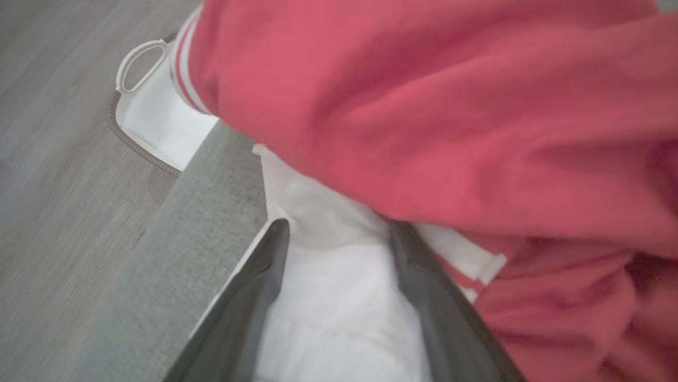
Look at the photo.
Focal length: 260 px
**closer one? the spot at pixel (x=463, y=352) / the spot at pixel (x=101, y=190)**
The spot at pixel (x=463, y=352) is in front.

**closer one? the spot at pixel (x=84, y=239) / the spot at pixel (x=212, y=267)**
The spot at pixel (x=212, y=267) is in front.

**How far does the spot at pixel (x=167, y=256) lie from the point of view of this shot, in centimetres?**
It's about 12.6 centimetres away.

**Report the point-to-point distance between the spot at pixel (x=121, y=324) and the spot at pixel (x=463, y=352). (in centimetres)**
I'd say 15.3 centimetres.

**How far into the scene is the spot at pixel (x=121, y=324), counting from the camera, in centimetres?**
Looks like 12.3 centimetres.

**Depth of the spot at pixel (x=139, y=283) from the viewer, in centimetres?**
Roughly 12.8 centimetres from the viewpoint.

